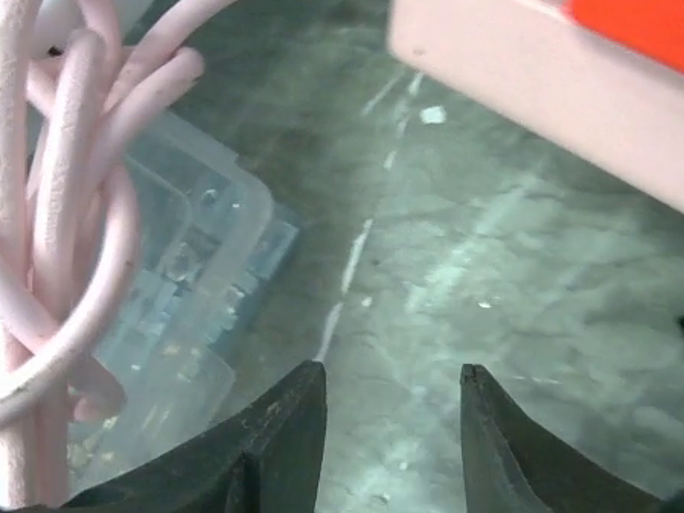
Operator: What is the true 3D distance from the spot at pixel (459, 148) to the spot at pixel (203, 207)?
[A] 8.7 centimeters
[B] 4.1 centimeters
Robot: [A] 8.7 centimeters
Operator: Distance of the spot at pixel (154, 401) from the lens?
[A] 48.2 centimeters
[B] 10.5 centimeters
[C] 4.9 centimeters
[D] 22.5 centimeters
Robot: [D] 22.5 centimeters
Operator: What's the z-distance of the spot at pixel (325, 90) from the camera?
[A] 21.9 centimeters
[B] 38.5 centimeters
[C] 67.6 centimeters
Robot: [A] 21.9 centimeters
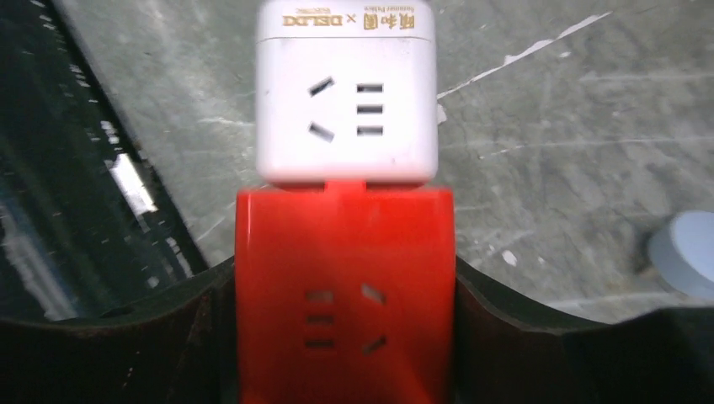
Operator: What is the true 3D distance from the spot at pixel (524, 183) to the spot at pixel (85, 185)?
[A] 7.0 centimeters
[B] 4.1 centimeters
[C] 20.9 centimeters
[D] 12.1 centimeters
Robot: [C] 20.9 centimeters
Operator: Distance of the spot at pixel (85, 185) from the lens?
[A] 17.3 centimeters
[B] 8.2 centimeters
Robot: [A] 17.3 centimeters
Operator: What's the z-distance of the spot at pixel (346, 284) from the camera?
[A] 9.8 centimeters
[B] 21.1 centimeters
[C] 45.6 centimeters
Robot: [A] 9.8 centimeters
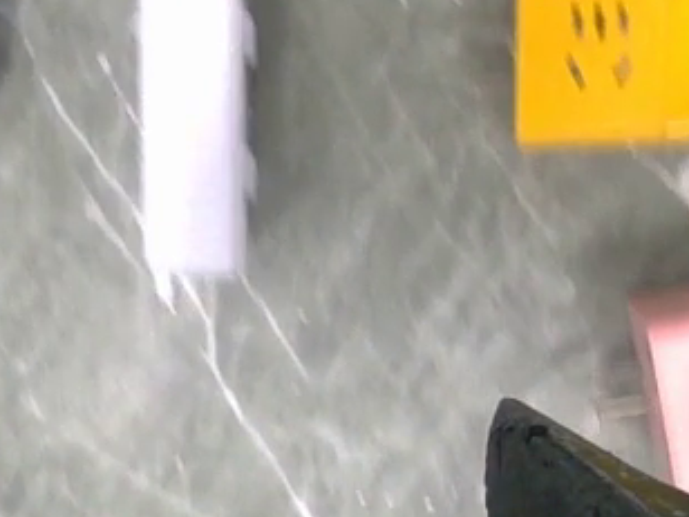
Operator: What is the true 3D distance from the spot at pixel (213, 113) to the spot at pixel (14, 180)?
[A] 12.0 centimeters
[B] 24.1 centimeters
[C] 17.0 centimeters
[D] 34.2 centimeters
Robot: [A] 12.0 centimeters
Operator: Distance of the spot at pixel (464, 236) from the lens?
[A] 36.8 centimeters
[B] 20.8 centimeters
Robot: [A] 36.8 centimeters
Operator: What's the z-distance of the spot at pixel (213, 113) from the camera?
[A] 13.2 centimeters
[B] 28.5 centimeters
Robot: [B] 28.5 centimeters
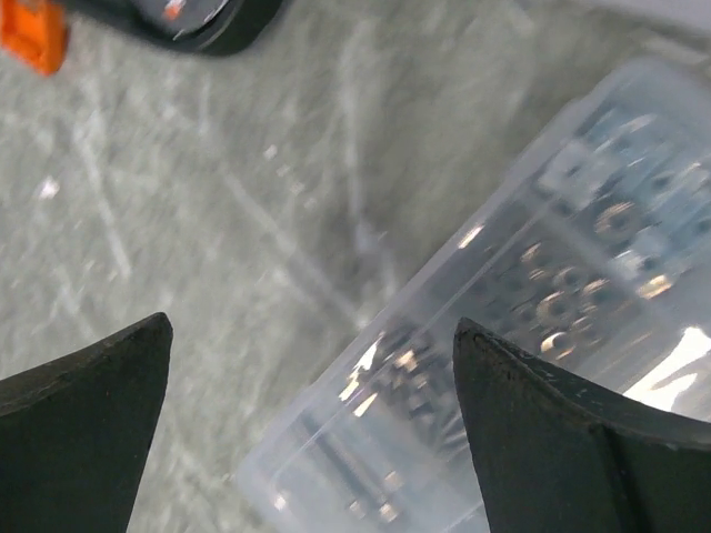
Operator: What is the true 3D distance from the spot at pixel (360, 36) to the spot at pixel (477, 291)?
[A] 5.9 centimeters
[B] 3.1 centimeters
[C] 11.4 centimeters
Robot: [C] 11.4 centimeters
Operator: Distance of the spot at pixel (456, 496) from the lens?
[A] 20.6 centimeters
[B] 13.4 centimeters
Robot: [A] 20.6 centimeters
Operator: What's the z-distance of the spot at pixel (477, 291) from the camera?
[A] 44.0 centimeters
[B] 29.2 centimeters
[C] 19.4 centimeters
Robot: [C] 19.4 centimeters
